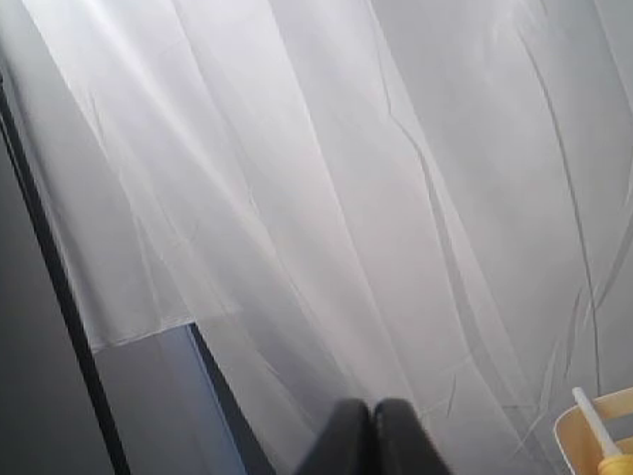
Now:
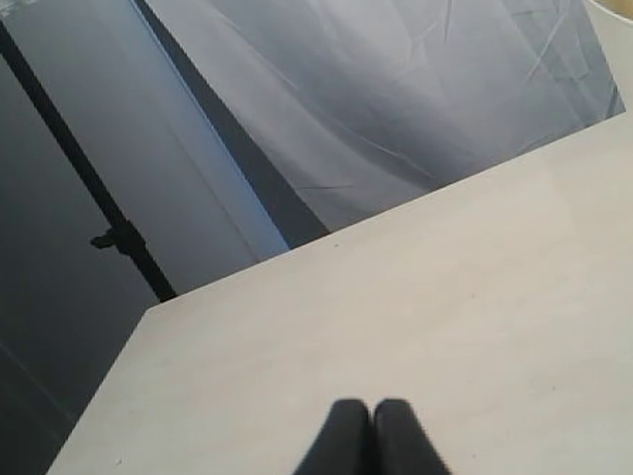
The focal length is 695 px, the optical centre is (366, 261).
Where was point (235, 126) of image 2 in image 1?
[257, 449]
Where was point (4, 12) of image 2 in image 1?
[95, 350]
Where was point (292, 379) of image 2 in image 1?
out of view
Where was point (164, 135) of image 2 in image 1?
[192, 447]
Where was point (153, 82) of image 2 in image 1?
[194, 404]
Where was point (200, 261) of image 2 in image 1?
out of view
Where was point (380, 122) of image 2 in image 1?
hidden
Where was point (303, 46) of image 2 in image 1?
[330, 400]
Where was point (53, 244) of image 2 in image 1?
out of view
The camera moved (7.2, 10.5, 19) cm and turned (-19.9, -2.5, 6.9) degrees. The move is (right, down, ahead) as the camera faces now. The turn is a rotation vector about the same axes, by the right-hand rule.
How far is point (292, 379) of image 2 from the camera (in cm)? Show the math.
In image 1: out of view, so can't triangulate
Estimated depth ≈ 52.7 cm
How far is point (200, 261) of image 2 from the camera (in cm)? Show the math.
In image 1: out of view, so can't triangulate
Estimated depth ≈ 112.6 cm
